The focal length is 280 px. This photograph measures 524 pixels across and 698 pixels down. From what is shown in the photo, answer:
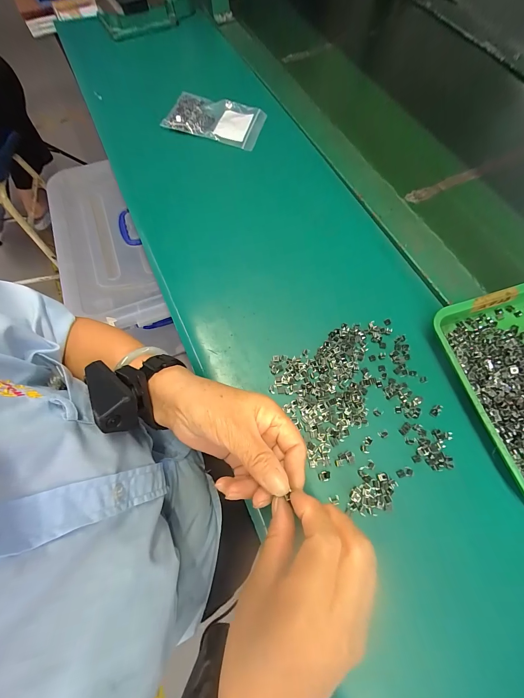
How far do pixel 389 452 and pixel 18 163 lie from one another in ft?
4.775

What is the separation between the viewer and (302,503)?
7.06 inches

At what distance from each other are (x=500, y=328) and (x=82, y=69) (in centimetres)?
99.0

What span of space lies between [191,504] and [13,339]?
27.7 cm

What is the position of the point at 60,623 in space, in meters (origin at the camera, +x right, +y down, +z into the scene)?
(-0.114, 0.155, 0.157)

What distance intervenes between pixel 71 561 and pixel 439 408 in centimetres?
32.9

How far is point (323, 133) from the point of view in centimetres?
50.7

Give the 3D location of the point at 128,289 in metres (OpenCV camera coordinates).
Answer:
(-0.369, -0.162, 0.769)

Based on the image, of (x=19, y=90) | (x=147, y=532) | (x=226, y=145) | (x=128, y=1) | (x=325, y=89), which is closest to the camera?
(x=147, y=532)

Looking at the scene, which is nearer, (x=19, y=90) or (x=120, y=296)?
(x=120, y=296)

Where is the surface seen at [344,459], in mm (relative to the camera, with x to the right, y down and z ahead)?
(80, 108, 269)

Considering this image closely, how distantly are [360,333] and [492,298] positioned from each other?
14.6 cm

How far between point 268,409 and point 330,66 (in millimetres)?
914

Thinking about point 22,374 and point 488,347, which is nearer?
point 22,374

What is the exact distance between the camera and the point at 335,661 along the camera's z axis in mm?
140

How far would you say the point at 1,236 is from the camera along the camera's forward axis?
4.007ft

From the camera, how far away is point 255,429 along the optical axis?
0.215 m

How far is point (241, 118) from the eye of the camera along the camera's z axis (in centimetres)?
46.1

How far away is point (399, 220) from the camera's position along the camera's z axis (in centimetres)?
39.0

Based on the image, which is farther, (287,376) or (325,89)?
(325,89)

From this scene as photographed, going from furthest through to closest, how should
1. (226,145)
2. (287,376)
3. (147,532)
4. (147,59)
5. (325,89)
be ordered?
(325,89) > (147,59) > (226,145) > (287,376) > (147,532)

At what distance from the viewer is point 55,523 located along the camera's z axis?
0.173m

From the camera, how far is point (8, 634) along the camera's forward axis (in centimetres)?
13.7
